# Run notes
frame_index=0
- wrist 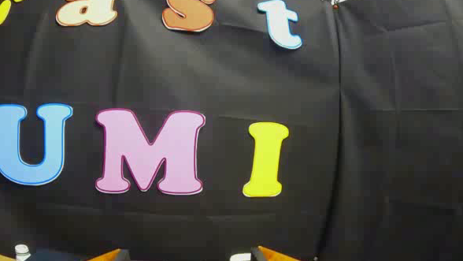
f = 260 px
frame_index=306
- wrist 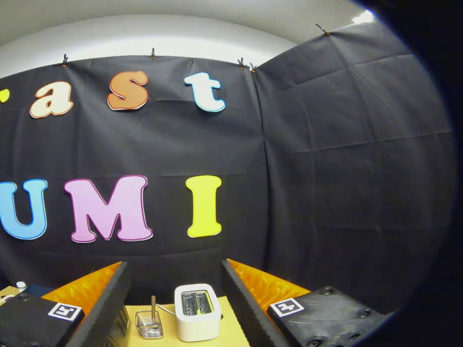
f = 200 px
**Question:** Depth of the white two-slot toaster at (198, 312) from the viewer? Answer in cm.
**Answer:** 38.6 centimeters

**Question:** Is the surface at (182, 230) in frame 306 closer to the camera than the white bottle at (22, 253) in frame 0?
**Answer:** no

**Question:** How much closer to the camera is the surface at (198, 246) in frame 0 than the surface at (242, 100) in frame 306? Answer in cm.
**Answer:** 21.8 centimeters

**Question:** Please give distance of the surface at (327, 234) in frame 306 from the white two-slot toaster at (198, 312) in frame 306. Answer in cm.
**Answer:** 60.9 centimeters

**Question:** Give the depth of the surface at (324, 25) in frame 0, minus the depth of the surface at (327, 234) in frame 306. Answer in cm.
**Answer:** 33.8 centimeters

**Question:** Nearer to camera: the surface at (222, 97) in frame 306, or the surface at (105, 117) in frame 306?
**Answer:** the surface at (105, 117) in frame 306

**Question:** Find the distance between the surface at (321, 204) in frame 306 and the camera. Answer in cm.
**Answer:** 77.9 centimeters

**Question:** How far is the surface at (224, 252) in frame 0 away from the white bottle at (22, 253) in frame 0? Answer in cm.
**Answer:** 66.2 centimeters

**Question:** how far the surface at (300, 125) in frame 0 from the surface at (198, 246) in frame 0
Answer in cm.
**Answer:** 62.3 centimeters

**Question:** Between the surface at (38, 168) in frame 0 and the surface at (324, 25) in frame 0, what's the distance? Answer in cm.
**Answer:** 134.9 centimeters

